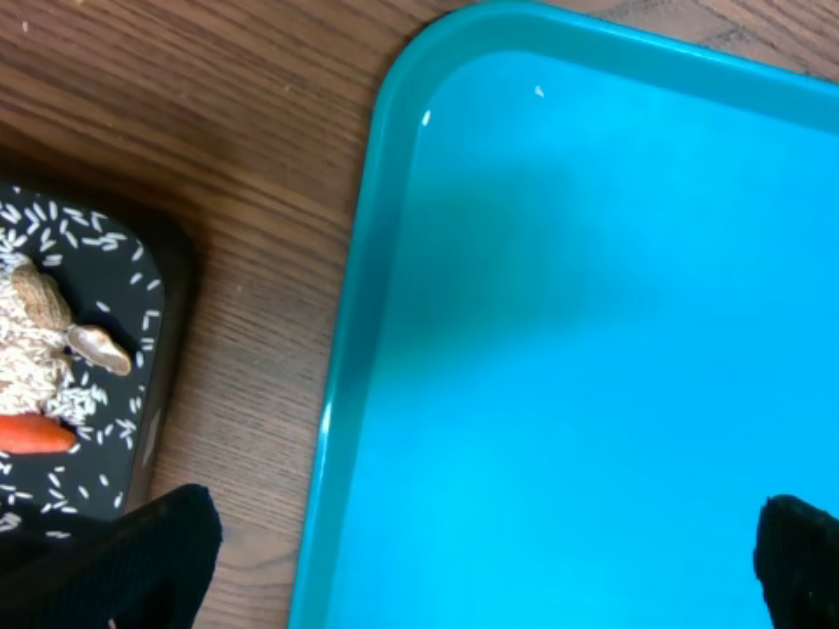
1. Along the approach direction, how far must the gripper still advance to reach the teal tray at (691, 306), in centimeters? Number only.
14.6
2. can u tell if the teal tray is left or right of gripper
right
